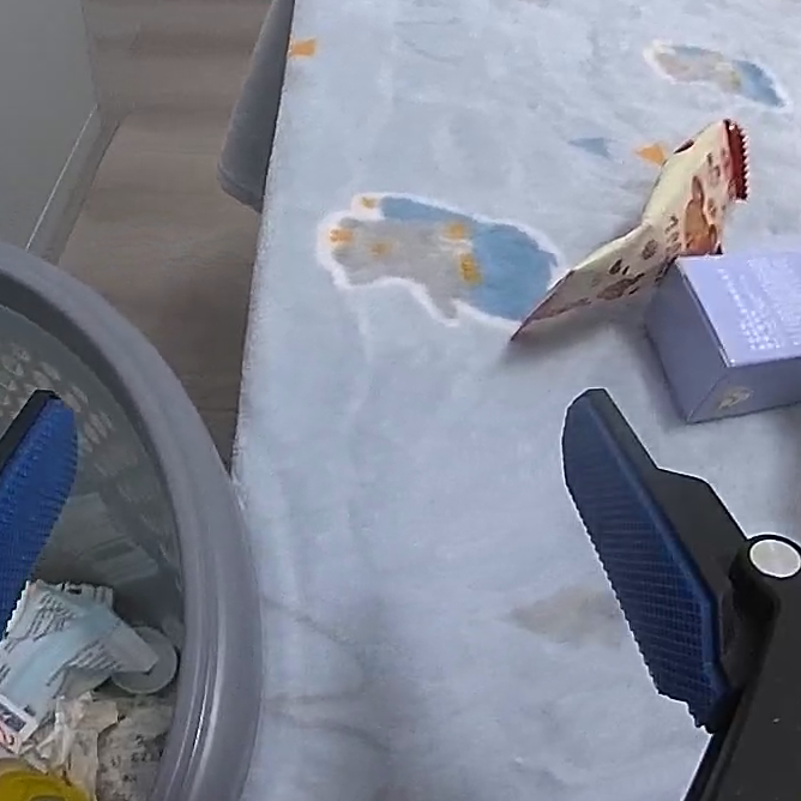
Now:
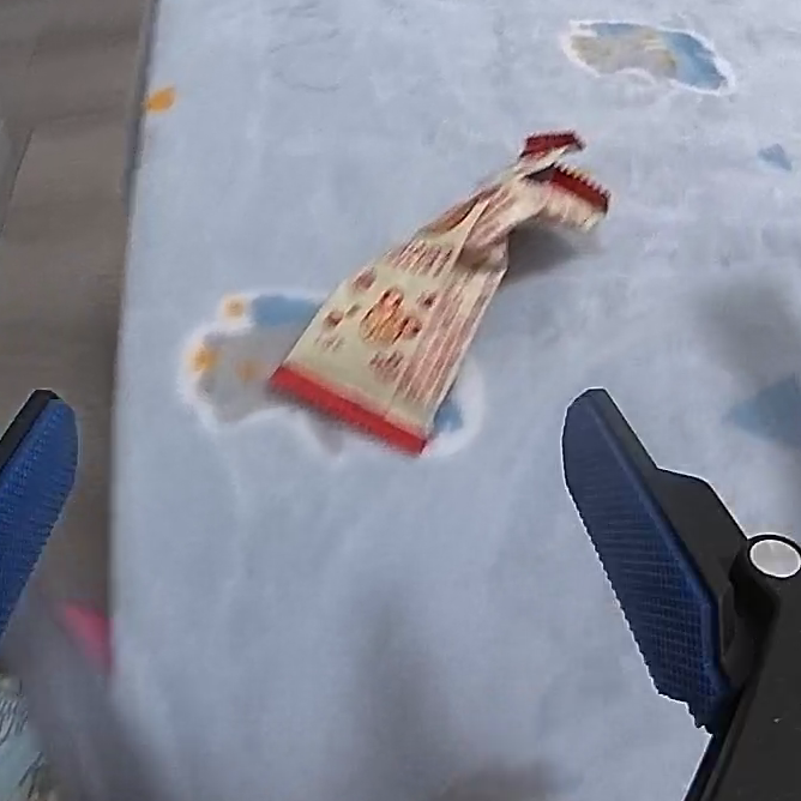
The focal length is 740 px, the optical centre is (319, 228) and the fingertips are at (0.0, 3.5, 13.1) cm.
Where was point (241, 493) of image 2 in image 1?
[368, 337]
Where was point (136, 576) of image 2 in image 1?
[268, 393]
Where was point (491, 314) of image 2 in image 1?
[578, 242]
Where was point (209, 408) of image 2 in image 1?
[343, 271]
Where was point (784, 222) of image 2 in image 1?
out of view
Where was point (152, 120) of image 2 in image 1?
[297, 62]
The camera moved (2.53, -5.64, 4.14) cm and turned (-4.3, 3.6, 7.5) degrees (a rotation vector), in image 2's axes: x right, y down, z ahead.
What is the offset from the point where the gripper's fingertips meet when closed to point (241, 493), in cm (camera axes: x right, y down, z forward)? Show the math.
Same point in image 1: (368, 337)
Lens distortion: small
Without the rotation = (368, 337) rotated by (4.3, -3.6, -7.5) degrees = (331, 276)
Parallax in y = 276 − 493 = -217 px
Pixels from centre = 276 − 228 = 48 px
Depth = (focal length × move down − pixels from centre × move ahead) / parallax = (740 × (-5.64) − 48 × 4.14) / (-217) = (-4173.6 − 198.72) / (-217) = -4372.32 / (-217) = 20.1 cm
Right of the camera ≈ -2.2 cm
Down from the camera ≈ 7.6 cm
From the fingertips = (right, down, depth) − fingertips = (-2.2, 7.6, 20.1) − (0.0, 3.5, 13.1) = (-2.2, 4.1, 7.0) cm
Between the fingers? no
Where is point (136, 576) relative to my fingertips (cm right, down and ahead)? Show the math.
Same point in image 1: (268, 393)
Lens distortion: too large to triangulate
Depth by eye ≈ 17.5 cm
Right of the camera ≈ -4.8 cm
Down from the camera ≈ 9.2 cm
From the fingertips = (right, down, depth) − fingertips = (-4.8, 9.2, 17.5) − (0.0, 3.5, 13.1) = (-4.8, 5.7, 4.4) cm
Between the fingers? no
